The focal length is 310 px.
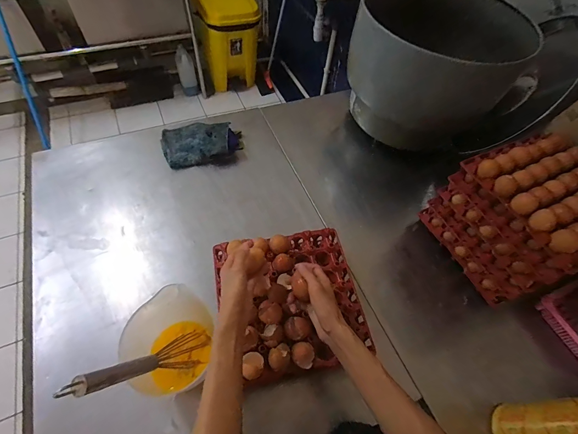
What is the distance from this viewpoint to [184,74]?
226.3cm

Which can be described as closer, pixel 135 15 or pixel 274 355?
pixel 274 355

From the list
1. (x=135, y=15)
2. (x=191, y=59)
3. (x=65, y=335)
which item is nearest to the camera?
(x=65, y=335)

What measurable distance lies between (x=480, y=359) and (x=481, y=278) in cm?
18.2

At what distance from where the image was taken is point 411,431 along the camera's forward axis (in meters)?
0.414

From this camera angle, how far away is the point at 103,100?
2294 mm

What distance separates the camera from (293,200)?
89.7cm

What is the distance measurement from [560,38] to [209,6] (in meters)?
2.075

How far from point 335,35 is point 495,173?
152.9 cm

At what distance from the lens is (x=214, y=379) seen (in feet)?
1.327

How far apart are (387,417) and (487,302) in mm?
474

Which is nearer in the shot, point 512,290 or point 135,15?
point 512,290

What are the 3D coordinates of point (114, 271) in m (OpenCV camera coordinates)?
(-0.412, 0.128, 0.727)

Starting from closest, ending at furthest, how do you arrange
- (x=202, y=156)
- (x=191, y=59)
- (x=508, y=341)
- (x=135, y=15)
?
(x=508, y=341)
(x=202, y=156)
(x=135, y=15)
(x=191, y=59)

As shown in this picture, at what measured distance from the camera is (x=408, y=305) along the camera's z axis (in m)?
0.747

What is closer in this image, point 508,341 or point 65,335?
point 65,335

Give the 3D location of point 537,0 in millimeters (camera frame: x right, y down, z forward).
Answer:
(795, -691, 984)

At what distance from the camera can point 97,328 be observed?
656mm

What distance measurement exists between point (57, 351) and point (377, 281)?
0.719m

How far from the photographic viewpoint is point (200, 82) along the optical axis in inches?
90.37

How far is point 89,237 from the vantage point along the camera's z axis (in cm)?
76.1

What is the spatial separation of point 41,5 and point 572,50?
2.606 meters

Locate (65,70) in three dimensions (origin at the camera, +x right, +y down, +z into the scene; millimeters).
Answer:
(-1573, -1033, 2161)
